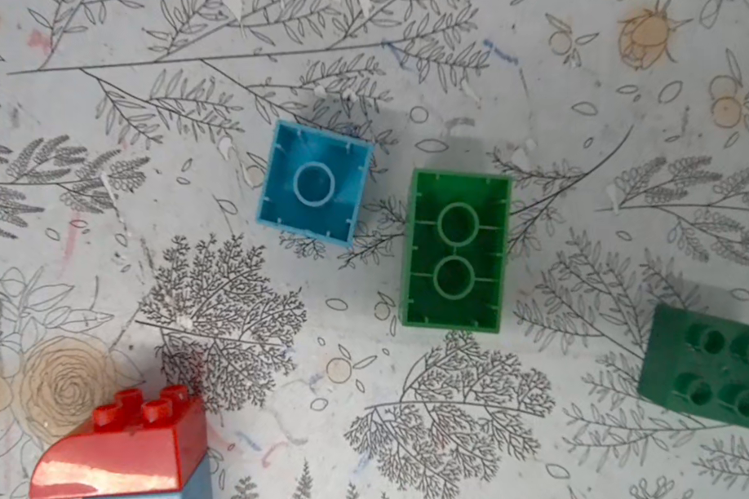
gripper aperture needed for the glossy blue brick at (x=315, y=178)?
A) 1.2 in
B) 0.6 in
A)
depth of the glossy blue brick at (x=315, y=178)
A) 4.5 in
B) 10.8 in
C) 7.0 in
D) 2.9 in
C)
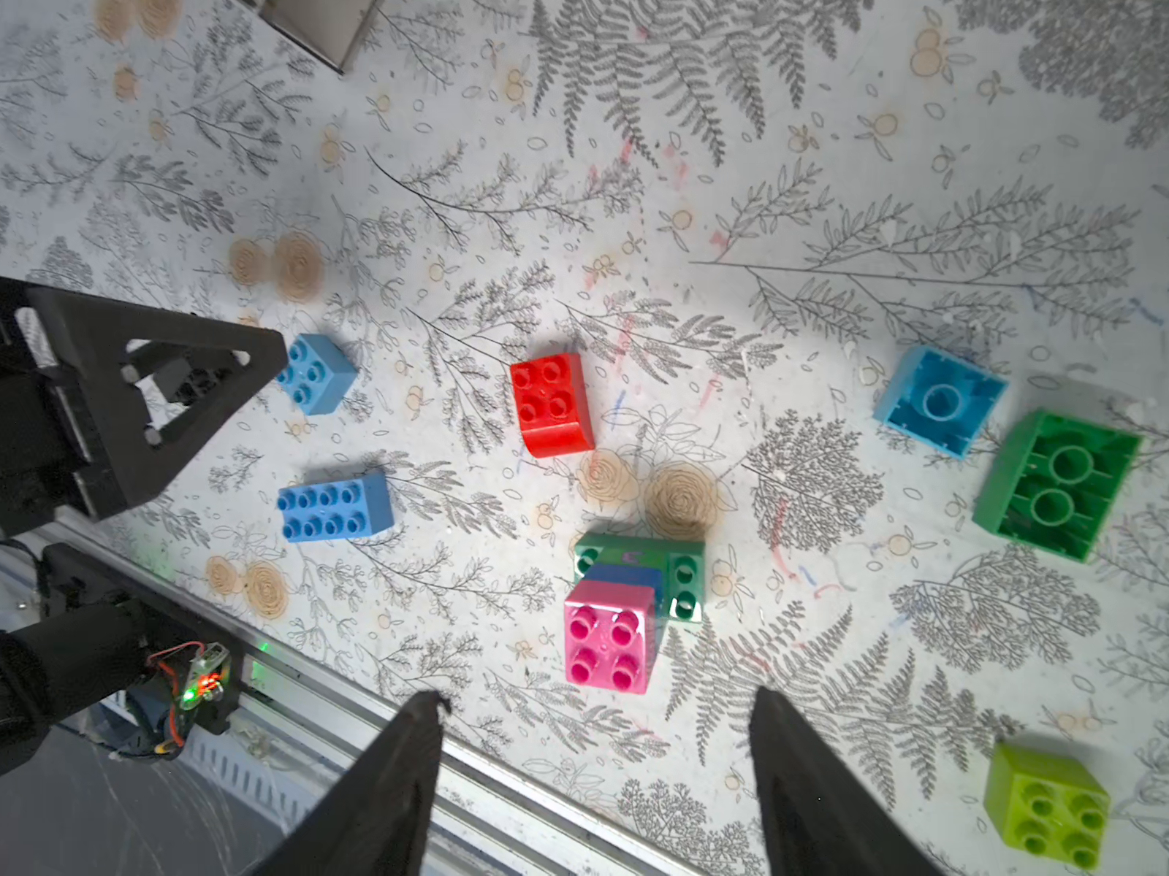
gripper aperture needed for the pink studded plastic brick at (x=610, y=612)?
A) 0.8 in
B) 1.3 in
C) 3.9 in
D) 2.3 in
B)
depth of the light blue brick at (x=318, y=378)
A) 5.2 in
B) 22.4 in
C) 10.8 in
C)
